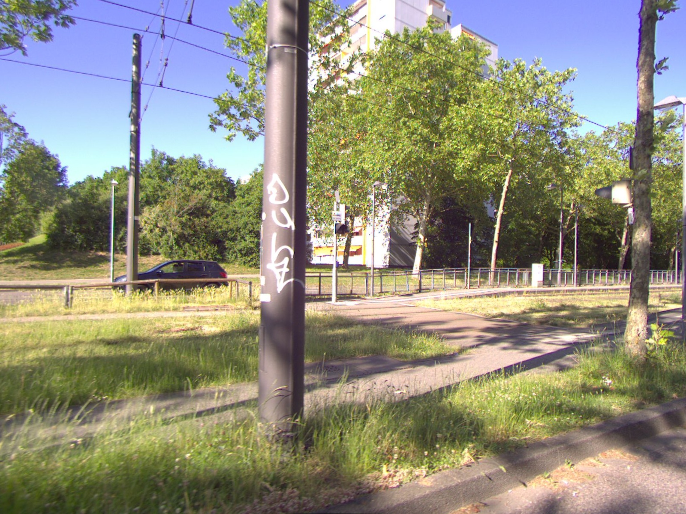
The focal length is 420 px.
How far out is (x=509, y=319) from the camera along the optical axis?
35.2 ft

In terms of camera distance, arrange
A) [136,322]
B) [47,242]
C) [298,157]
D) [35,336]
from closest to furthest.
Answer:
1. [298,157]
2. [35,336]
3. [136,322]
4. [47,242]

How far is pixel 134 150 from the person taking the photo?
13.4 metres

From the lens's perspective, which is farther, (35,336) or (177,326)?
(177,326)

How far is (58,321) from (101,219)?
31486 millimetres

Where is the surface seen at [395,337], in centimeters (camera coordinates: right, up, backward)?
(92, -135, -740)

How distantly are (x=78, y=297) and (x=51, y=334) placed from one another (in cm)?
525

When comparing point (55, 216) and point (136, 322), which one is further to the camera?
point (55, 216)

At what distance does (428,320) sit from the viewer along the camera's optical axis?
1033cm

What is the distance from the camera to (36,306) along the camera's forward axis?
11.0 meters

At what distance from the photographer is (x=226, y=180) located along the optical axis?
45899 mm

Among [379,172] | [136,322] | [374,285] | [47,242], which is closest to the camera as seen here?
[136,322]

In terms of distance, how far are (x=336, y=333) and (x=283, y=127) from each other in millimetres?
4812

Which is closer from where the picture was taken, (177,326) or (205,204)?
(177,326)

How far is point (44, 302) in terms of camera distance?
11544 mm

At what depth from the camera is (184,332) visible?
306 inches

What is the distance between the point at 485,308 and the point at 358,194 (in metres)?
26.9

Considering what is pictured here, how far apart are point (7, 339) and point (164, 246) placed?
30.3 m

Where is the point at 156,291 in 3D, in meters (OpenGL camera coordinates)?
(-5.75, -1.00, -12.87)

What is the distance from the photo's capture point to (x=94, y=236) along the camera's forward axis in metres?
34.8

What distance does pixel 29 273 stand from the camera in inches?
1163

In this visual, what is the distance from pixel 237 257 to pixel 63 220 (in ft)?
47.0

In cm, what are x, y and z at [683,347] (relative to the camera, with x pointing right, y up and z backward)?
(483, -123, -610)
